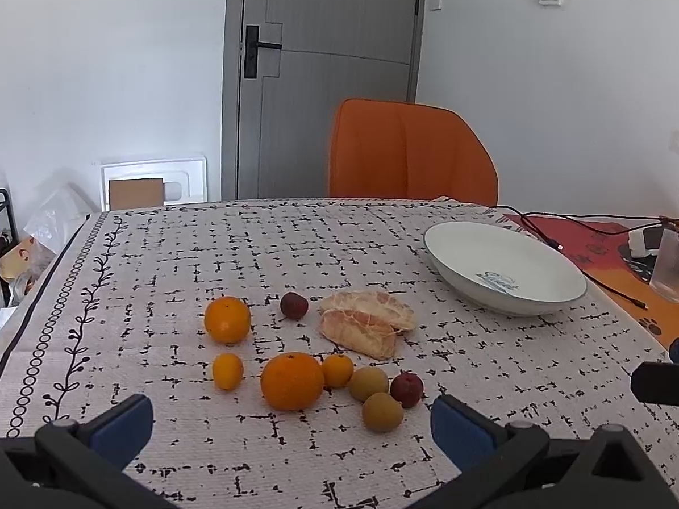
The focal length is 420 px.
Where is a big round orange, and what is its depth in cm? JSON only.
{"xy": [293, 376], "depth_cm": 27.4}
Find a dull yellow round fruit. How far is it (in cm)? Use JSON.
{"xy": [382, 412], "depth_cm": 26.3}
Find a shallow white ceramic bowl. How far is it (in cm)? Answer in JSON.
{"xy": [502, 268], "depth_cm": 48.6}
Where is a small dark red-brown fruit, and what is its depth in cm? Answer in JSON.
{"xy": [407, 386], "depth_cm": 28.5}
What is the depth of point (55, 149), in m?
1.543
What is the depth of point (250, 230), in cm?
54.3
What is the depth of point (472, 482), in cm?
6.8
